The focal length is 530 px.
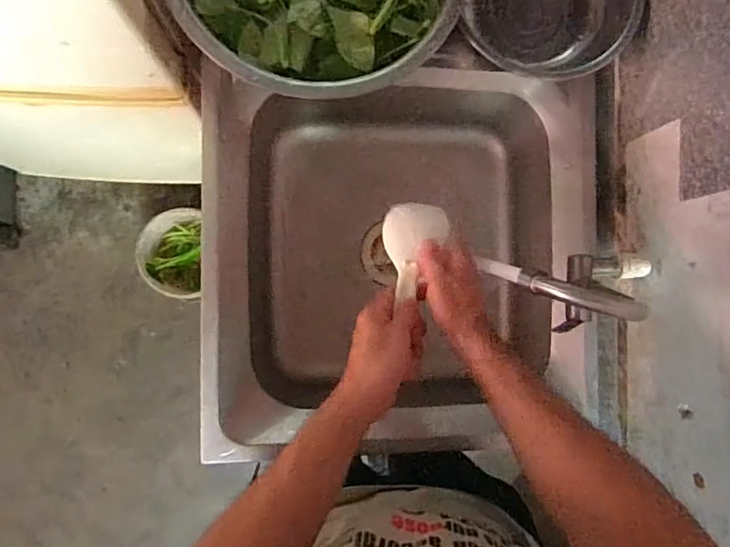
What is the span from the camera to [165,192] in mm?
1431

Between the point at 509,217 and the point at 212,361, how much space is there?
0.50m

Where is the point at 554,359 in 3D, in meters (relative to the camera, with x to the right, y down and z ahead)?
(0.261, 0.118, 0.713)

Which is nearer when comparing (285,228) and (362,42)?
(362,42)

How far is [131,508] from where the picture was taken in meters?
1.44

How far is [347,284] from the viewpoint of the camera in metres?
0.86

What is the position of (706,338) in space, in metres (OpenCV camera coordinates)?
(0.352, 0.067, 0.522)

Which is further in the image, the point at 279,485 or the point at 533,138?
the point at 533,138

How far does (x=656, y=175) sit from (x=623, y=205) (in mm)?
77

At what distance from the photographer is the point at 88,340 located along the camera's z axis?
1.43m

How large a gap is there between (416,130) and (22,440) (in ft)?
4.24

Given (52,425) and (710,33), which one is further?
(52,425)

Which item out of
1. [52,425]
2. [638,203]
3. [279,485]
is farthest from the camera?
[52,425]

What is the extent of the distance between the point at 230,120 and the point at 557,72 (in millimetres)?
424

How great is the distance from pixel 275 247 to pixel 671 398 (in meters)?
0.57

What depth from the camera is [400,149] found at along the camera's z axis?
85.4 centimetres

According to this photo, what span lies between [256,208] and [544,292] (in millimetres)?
486

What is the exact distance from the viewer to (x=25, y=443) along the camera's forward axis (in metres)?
1.42

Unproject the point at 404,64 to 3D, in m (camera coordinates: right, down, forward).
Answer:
(0.045, -0.235, 0.593)

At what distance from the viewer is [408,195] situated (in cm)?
87.0

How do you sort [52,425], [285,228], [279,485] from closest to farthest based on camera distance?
[279,485]
[285,228]
[52,425]

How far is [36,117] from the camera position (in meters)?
1.10

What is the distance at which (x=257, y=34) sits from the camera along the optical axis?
594mm
